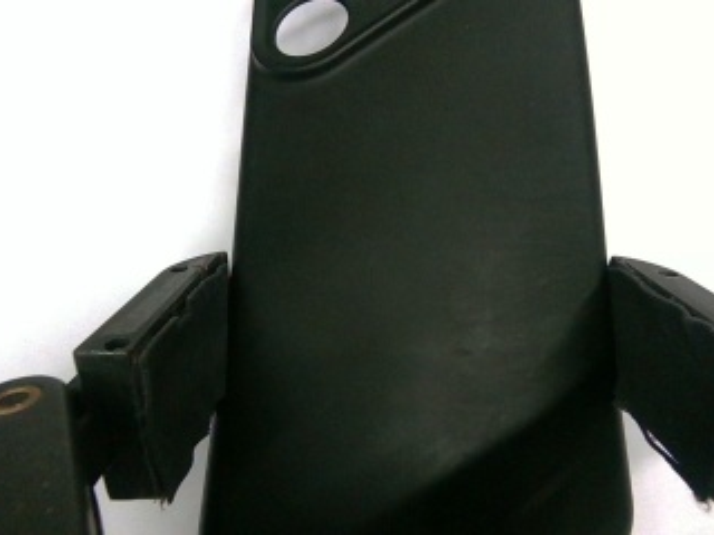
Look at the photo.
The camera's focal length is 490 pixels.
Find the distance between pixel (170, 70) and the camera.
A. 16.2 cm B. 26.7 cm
A
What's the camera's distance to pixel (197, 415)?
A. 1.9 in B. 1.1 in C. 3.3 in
C
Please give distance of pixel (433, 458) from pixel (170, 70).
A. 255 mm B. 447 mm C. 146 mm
C
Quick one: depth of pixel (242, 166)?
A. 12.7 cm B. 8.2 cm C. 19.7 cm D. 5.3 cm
A
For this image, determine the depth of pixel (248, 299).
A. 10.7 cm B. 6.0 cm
A
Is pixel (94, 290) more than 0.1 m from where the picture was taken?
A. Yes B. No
A
